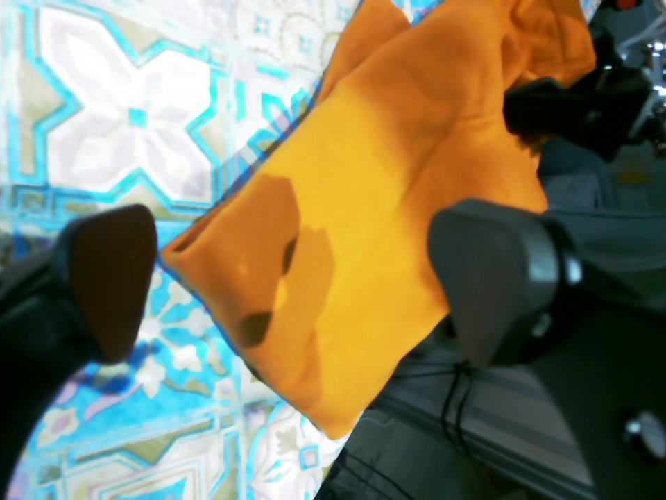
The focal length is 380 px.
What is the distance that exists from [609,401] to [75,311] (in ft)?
0.290

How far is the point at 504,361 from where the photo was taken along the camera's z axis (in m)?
0.075

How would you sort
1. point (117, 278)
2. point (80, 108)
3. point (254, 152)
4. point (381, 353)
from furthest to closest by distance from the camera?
point (381, 353), point (254, 152), point (80, 108), point (117, 278)

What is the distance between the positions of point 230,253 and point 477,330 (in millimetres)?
117

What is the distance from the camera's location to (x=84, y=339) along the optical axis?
2.58 inches

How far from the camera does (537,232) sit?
0.067 metres

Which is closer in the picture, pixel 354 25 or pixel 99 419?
pixel 99 419

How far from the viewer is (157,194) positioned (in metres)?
0.156

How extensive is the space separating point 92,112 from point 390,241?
160 mm

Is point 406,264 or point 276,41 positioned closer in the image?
point 276,41

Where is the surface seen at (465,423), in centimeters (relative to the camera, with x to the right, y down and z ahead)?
(9.8, 12.9, 28.3)

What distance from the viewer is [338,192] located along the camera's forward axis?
0.202 m

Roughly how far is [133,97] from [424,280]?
0.184m

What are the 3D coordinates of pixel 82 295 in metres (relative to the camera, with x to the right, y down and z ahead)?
(-0.043, 0.008, 0.062)

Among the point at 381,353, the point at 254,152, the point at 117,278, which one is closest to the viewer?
the point at 117,278

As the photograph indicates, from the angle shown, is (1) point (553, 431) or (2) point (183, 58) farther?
(1) point (553, 431)

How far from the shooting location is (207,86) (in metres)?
0.167

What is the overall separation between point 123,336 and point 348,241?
14.5 cm

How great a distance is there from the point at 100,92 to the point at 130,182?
0.116 feet

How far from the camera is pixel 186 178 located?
0.536 feet

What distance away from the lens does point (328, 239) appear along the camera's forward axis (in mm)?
202

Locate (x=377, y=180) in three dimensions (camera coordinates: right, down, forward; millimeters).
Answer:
(25, -40, 216)

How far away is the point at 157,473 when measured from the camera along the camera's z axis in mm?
161
